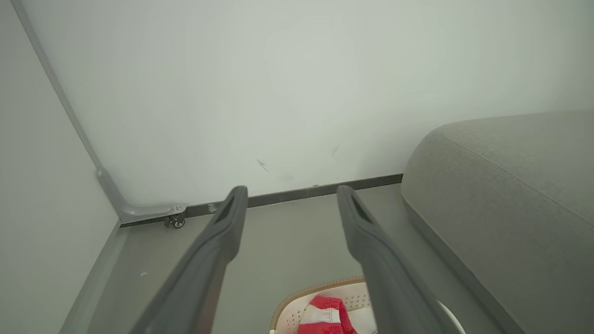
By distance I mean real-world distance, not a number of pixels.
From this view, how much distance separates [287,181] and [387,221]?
0.385 meters

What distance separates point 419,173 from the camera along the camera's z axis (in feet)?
2.039

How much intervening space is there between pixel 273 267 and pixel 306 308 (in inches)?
9.05

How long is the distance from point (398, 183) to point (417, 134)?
222 mm

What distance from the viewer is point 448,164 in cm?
52.9

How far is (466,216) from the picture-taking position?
480 millimetres

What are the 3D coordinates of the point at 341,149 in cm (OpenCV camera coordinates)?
(16.1, -10.4, 81.9)

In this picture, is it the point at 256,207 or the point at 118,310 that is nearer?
the point at 118,310

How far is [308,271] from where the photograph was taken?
0.633 metres

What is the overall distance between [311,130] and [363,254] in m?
0.702

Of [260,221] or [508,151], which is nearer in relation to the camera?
[508,151]

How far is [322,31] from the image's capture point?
1.983 feet

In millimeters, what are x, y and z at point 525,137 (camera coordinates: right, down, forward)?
(490, -86, 458)

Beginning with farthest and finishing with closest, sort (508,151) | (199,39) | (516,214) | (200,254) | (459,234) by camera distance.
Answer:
(199,39), (459,234), (508,151), (516,214), (200,254)

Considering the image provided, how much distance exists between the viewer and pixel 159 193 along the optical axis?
75.7 cm

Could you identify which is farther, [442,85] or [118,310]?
[442,85]

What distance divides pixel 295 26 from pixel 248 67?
166 mm

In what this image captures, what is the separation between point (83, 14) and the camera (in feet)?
1.610

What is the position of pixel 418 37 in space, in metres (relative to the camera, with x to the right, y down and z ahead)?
(0.365, -0.419, 0.654)

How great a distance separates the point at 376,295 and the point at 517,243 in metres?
0.486

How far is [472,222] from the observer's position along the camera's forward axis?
0.464 metres

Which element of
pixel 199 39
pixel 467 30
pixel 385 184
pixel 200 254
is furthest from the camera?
pixel 385 184

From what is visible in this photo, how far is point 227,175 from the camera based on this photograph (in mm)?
779
